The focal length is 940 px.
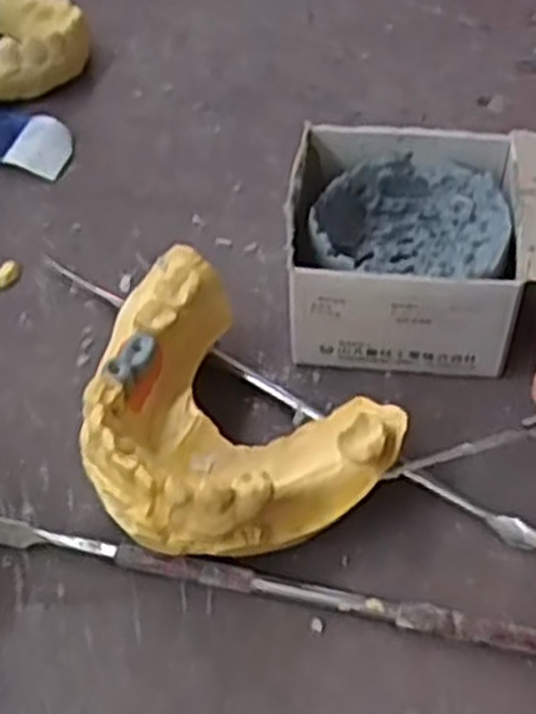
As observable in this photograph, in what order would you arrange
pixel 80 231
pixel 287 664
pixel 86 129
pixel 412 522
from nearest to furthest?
pixel 287 664
pixel 412 522
pixel 80 231
pixel 86 129

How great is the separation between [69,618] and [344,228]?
122 millimetres

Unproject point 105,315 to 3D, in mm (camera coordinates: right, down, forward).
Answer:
(-44, -11, 257)

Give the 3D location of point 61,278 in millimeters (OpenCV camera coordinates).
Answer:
(-58, -22, 264)

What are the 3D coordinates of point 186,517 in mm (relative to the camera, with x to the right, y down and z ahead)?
(-16, 32, 189)

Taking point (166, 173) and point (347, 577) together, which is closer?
point (347, 577)

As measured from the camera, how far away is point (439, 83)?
0.313 metres

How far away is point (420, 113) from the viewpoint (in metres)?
0.303

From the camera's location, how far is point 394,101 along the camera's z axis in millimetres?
305

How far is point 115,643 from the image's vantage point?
198mm

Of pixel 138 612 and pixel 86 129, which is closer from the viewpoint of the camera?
pixel 138 612

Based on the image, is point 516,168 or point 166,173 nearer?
point 516,168

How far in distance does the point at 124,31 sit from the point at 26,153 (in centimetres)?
7.5

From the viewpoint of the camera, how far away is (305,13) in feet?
1.130

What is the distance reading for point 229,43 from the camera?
32.9 cm

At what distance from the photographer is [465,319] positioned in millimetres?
222

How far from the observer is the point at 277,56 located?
0.326 m

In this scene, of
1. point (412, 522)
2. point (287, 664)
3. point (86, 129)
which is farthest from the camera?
point (86, 129)

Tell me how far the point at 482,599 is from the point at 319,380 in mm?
69

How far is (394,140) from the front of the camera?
9.79 inches

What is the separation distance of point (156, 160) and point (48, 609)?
0.489ft

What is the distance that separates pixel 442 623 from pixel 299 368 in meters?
0.076

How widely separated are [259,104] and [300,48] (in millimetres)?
35
